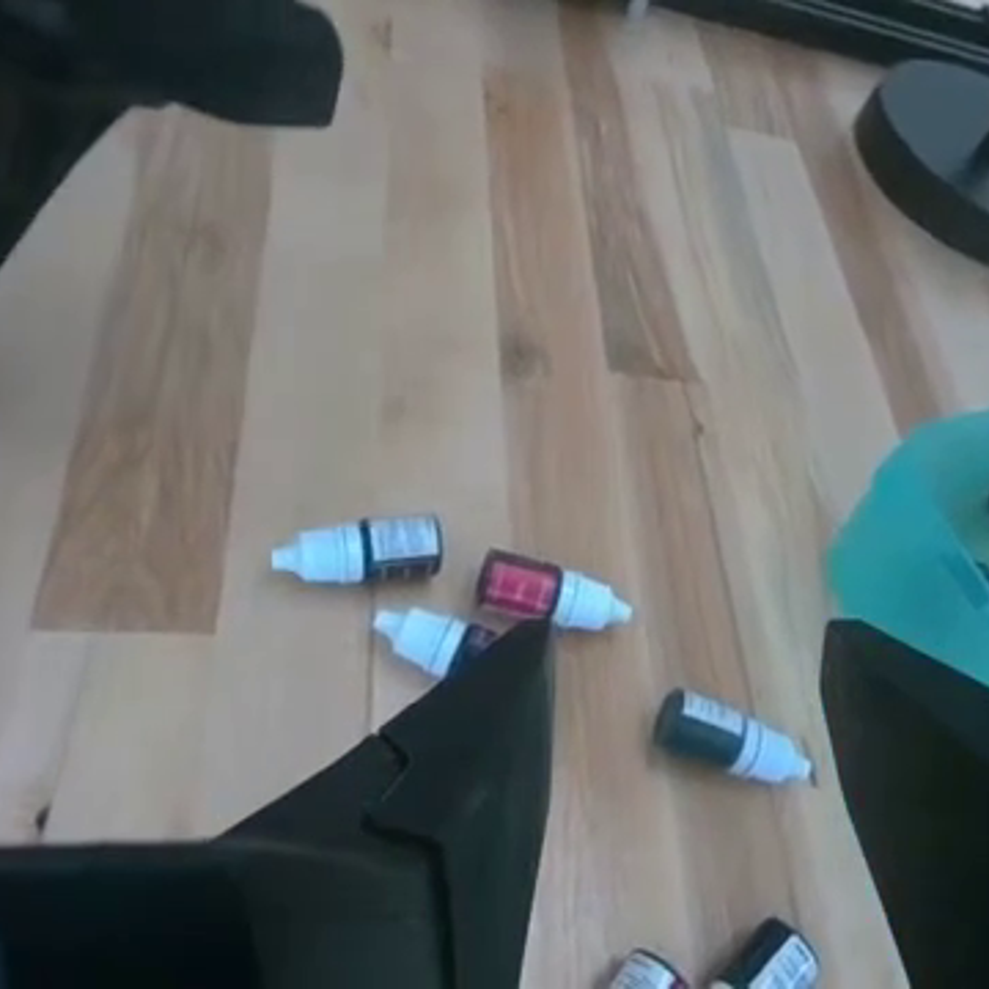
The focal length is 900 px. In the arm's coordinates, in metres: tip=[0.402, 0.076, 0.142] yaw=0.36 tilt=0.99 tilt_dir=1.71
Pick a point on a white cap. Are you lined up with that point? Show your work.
White cap: pixel (322, 553)
Where the gripper would land, going straight down: (451, 887)
Offset right in the picture: about -0.049 m
Offset up in the picture: about 0.085 m
Picture right, in the arm's axes = (cos(yaw), sin(yaw)) = (cos(0.36), sin(0.36)) = (0.936, 0.352)
Picture up, in the arm's axes = (-sin(yaw), cos(yaw)) = (-0.352, 0.936)
Move = offset right * picture right + offset up * picture up = -0.049 * (0.936, 0.352) + 0.085 * (-0.352, 0.936) = (-0.076, 0.062) m
New position = tip + move = (0.402, 0.076) + (-0.076, 0.062) = (0.326, 0.138) m
Length of the move = sqrt((-0.076)^2 + 0.062^2) = 0.098 m
Lined up (within 0.02 m)? 0.098 >= 0.02, so no
